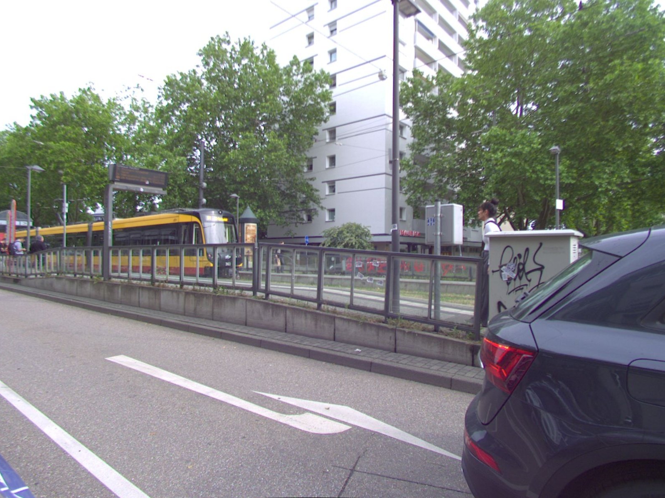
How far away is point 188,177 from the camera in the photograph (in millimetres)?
40820

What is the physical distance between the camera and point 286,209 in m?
47.6

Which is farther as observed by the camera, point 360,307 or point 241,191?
point 241,191

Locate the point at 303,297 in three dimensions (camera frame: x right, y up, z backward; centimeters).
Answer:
(-46, -75, -652)

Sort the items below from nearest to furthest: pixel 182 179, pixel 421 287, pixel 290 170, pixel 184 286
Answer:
pixel 184 286
pixel 421 287
pixel 182 179
pixel 290 170

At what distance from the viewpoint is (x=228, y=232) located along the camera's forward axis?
20919mm

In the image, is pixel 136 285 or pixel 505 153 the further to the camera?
pixel 505 153

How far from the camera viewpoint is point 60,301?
11.7m

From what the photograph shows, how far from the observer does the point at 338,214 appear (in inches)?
1687

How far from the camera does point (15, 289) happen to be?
15.0 m

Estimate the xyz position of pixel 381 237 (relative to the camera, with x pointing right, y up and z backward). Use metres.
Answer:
(4.39, 1.03, -37.54)

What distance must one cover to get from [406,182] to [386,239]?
5267 millimetres

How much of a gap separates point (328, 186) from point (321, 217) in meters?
3.31

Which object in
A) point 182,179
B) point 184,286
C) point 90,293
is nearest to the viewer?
point 184,286

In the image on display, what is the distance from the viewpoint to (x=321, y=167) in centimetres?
4451

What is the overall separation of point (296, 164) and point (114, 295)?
2917cm

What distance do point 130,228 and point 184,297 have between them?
1664 centimetres

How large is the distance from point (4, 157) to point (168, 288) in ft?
176

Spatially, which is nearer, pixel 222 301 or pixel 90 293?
pixel 222 301

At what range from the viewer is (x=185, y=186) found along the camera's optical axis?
39078 millimetres

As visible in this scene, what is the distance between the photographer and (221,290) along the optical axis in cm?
799

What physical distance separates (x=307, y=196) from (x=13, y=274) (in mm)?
25689

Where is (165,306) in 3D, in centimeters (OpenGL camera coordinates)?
(-364, -121, -891)
